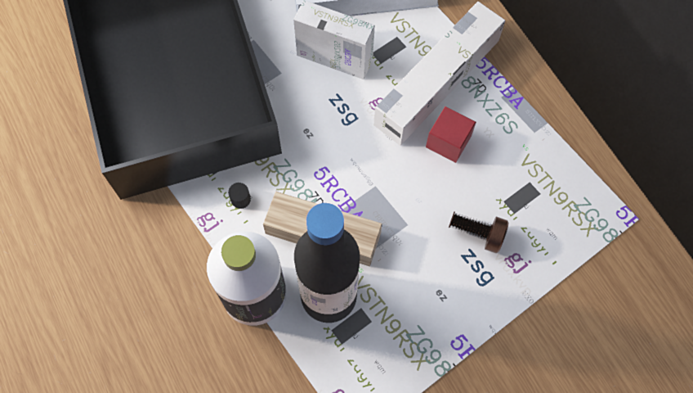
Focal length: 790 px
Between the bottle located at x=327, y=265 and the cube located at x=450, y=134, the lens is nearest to the bottle.
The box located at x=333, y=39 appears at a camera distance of 88.3 centimeters.
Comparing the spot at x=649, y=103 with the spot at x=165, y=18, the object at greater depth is the spot at x=649, y=103.
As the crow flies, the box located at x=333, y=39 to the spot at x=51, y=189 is 35.8 centimeters.
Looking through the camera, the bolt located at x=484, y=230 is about 83.8 centimeters away.
